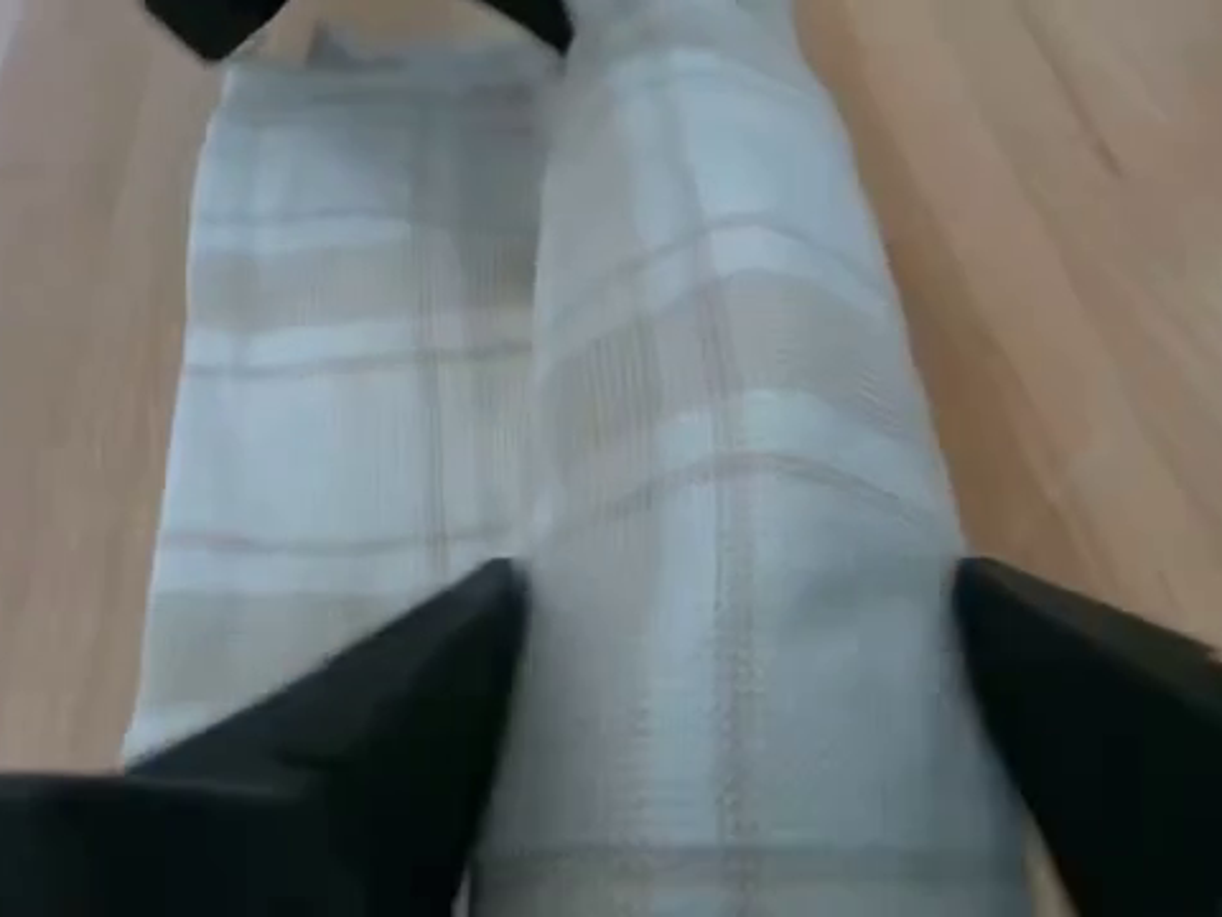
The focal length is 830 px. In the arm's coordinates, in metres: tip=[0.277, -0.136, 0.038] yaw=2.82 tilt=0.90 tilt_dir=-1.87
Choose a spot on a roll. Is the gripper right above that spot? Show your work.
Roll: pixel (731, 459)
Where the gripper would land: (737, 611)
Offset right in the image ≈ -0.001 m
Offset up in the image ≈ 0.015 m
Image right, in the arm's axes = (cos(yaw), sin(yaw)) = (cos(2.82), sin(2.82)) = (-0.949, 0.316)
Image up, in the arm's axes = (-sin(yaw), cos(yaw)) = (-0.316, -0.949)
Move = offset right · image right + offset up · image up = -0.001 · (-0.949, 0.316) + 0.015 · (-0.316, -0.949) = (-0.004, -0.015) m
New position = tip + move = (0.277, -0.136) + (-0.004, -0.015) = (0.273, -0.151) m
Length of the move = √((-0.004)² + (-0.015)²) = 0.016 m
Lined up (within 0.02 m)? 0.016 < 0.02, so yes
